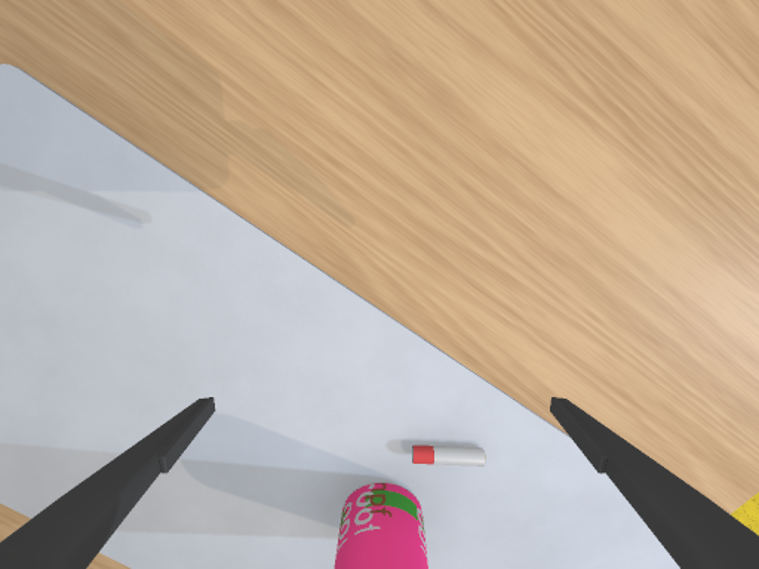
| range to the point at <211, 25> from gripper tips (cm) | 19.1 |
| closest to fingertips between the point at <406, 369> and the battery | point at <406, 369> |
| lateral correction for the point at <406, 350> | right |
